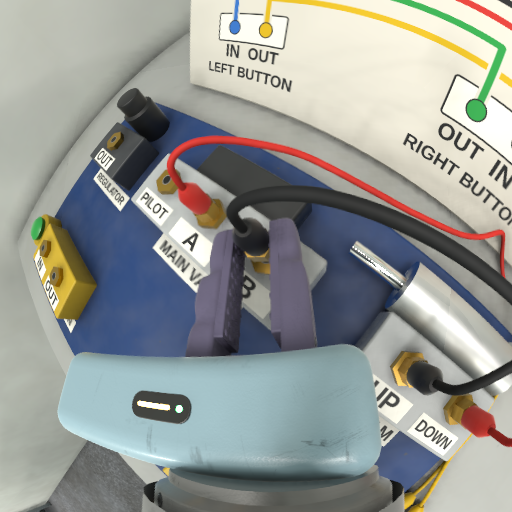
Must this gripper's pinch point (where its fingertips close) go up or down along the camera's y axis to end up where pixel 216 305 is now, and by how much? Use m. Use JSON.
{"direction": "down", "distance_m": 0.028}

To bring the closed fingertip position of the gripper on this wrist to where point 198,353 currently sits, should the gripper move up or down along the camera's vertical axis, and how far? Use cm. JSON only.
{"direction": "down", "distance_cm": 4.3}

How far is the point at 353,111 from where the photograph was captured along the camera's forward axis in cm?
16.8

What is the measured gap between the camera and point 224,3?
0.518 feet

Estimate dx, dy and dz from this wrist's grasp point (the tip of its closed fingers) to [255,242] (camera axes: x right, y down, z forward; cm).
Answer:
(-0.8, 0.5, -2.0)

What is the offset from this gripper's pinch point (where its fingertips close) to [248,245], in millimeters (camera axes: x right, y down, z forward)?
(-10, 7, -20)

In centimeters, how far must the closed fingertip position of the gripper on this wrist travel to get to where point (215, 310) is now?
4.9

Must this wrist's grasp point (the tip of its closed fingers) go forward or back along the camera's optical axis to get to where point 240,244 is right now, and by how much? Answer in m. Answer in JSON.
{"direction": "back", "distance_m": 0.019}

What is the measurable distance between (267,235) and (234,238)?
1.6 cm

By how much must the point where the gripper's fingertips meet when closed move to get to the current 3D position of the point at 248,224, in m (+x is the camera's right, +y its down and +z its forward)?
(-0.010, -0.001, -0.023)

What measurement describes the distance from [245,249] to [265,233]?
11 mm

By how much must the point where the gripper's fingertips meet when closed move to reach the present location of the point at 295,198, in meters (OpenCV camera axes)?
(0.002, -0.003, -0.062)

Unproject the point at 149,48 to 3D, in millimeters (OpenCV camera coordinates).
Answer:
(-194, -377, 313)

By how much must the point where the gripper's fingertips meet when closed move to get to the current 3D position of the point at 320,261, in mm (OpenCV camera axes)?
(30, 14, 22)

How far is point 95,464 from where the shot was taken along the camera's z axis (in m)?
1.011

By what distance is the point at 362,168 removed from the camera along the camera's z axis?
187mm

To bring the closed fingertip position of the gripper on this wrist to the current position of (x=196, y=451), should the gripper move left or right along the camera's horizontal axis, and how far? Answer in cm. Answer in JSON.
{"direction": "left", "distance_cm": 2.1}

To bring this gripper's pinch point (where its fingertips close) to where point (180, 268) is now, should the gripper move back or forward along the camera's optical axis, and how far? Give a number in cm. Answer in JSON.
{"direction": "forward", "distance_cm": 7.8}

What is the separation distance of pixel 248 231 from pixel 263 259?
0.028 metres

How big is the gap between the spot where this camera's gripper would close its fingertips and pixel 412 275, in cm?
8.7
